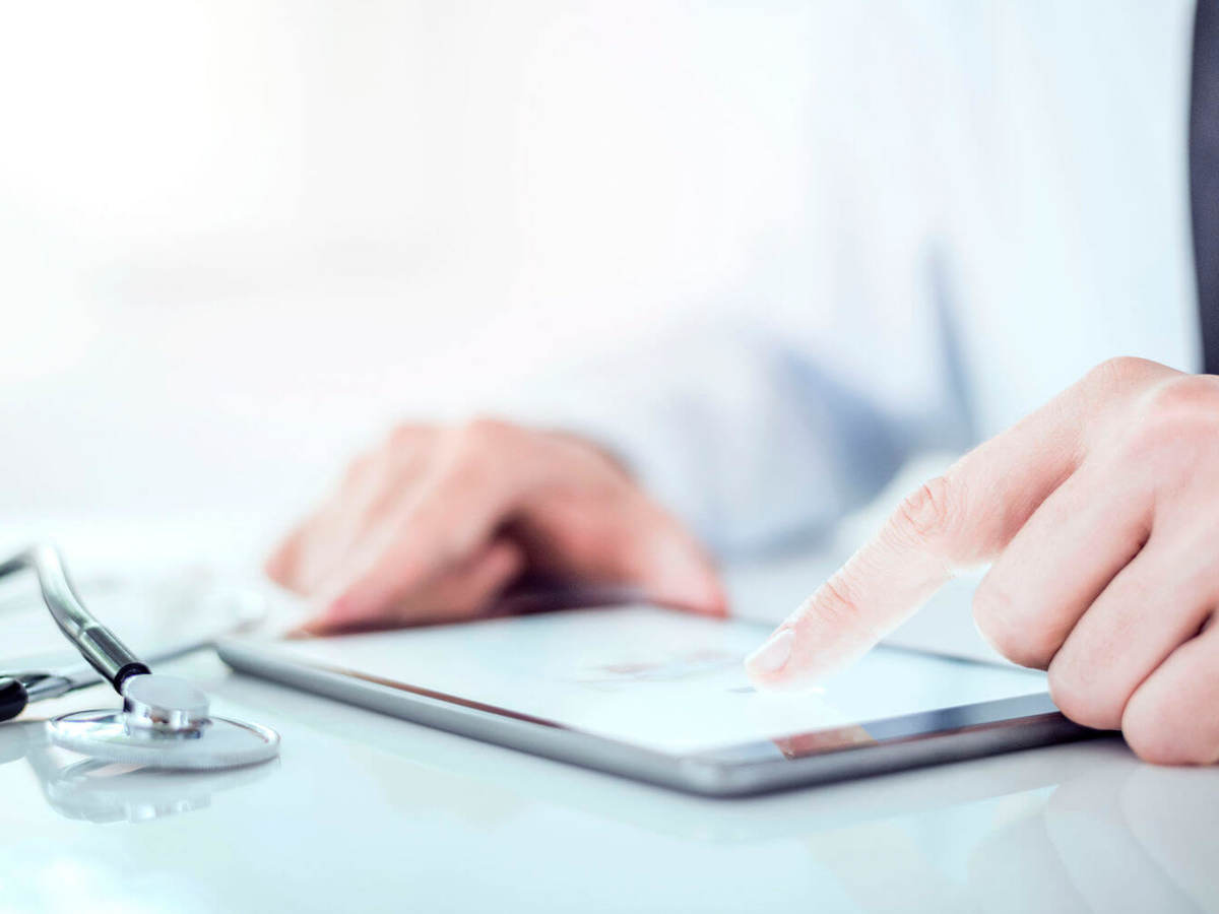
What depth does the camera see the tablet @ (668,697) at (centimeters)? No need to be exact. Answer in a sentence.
In camera coordinates, the tablet @ (668,697) has a depth of 35cm.
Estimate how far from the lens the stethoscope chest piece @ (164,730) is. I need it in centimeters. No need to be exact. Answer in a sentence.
The distance from the camera to the stethoscope chest piece @ (164,730) is 33cm.
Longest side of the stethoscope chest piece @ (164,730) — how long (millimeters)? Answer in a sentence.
The real-world length of the stethoscope chest piece @ (164,730) comes to approximately 46mm.
